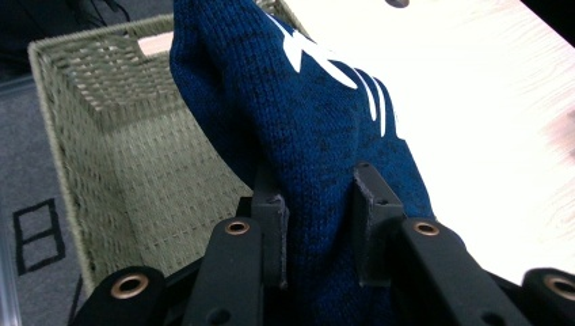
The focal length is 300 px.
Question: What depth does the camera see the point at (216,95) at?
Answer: about 9.7 cm

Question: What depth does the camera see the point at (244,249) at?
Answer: about 6.3 cm

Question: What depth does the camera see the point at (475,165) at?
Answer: about 41.6 cm

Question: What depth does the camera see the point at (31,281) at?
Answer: about 55.6 cm

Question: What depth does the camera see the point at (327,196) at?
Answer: about 8.4 cm

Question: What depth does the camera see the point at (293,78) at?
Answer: about 9.0 cm

